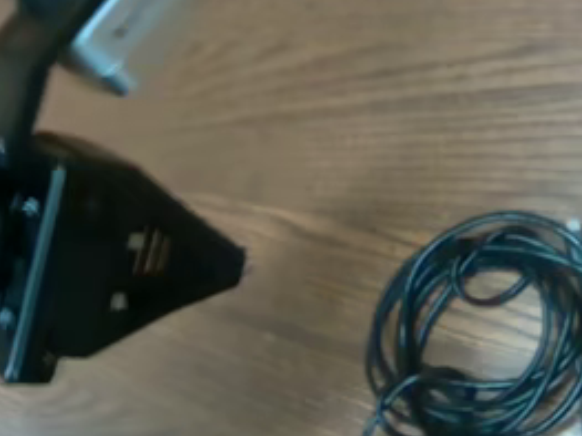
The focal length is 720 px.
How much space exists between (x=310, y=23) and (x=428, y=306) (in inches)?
8.81

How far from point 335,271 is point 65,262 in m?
0.265

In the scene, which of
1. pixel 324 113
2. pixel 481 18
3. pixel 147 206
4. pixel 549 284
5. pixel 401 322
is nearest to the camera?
pixel 147 206

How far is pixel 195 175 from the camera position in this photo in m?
0.541

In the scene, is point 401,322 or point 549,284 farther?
point 401,322

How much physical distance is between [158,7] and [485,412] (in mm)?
257

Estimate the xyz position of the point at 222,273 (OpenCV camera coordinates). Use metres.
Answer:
(-0.026, 0.022, 0.278)

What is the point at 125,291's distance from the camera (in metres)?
0.243

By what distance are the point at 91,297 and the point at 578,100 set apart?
29.1 centimetres

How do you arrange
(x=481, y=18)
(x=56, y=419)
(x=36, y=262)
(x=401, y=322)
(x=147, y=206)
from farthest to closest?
1. (x=56, y=419)
2. (x=481, y=18)
3. (x=401, y=322)
4. (x=147, y=206)
5. (x=36, y=262)

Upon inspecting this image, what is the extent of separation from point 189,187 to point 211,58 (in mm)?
103

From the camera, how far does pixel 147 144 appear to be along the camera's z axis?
0.579 metres

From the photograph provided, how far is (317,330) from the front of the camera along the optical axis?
44.9 cm

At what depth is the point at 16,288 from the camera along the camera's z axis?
206 millimetres

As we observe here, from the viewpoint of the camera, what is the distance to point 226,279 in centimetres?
28.0

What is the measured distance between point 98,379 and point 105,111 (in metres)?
0.226

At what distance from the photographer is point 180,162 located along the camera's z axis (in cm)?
55.3

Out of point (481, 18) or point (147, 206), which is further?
point (481, 18)

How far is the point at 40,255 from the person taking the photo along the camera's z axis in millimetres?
199

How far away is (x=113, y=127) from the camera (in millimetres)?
607

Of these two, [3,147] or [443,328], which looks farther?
[443,328]

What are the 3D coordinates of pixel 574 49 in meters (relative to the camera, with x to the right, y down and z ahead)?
(0.158, -0.093, 0.401)

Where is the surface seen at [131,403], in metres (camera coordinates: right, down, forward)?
(-0.117, 0.137, 0.523)
